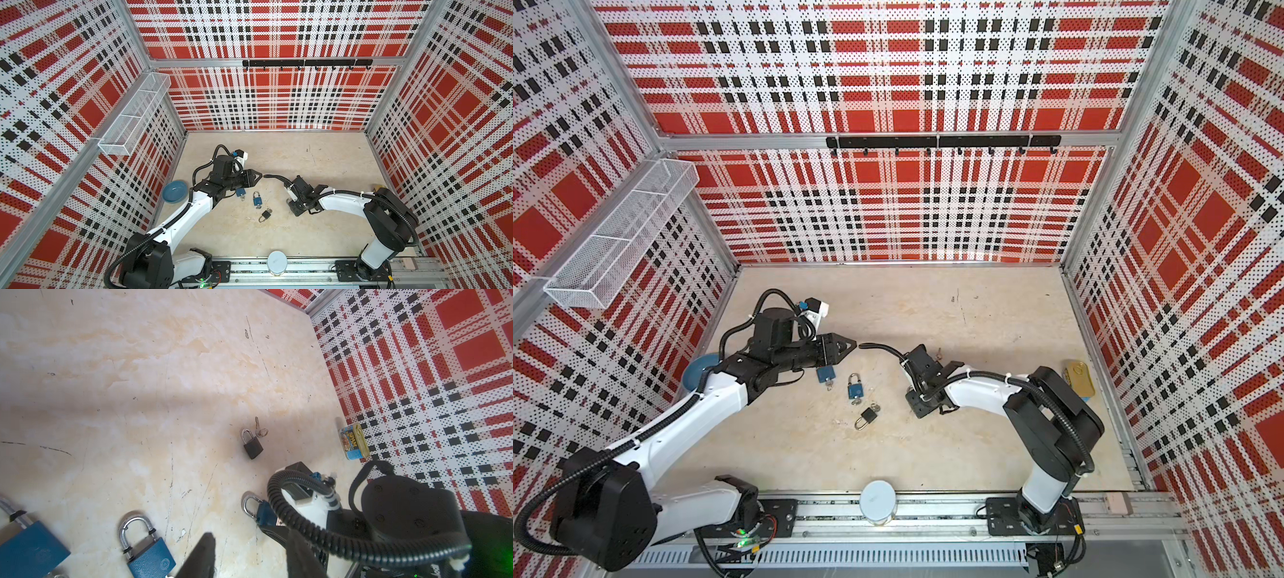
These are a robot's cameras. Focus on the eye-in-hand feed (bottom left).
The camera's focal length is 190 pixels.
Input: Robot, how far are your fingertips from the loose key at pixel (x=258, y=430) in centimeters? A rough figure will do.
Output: 29
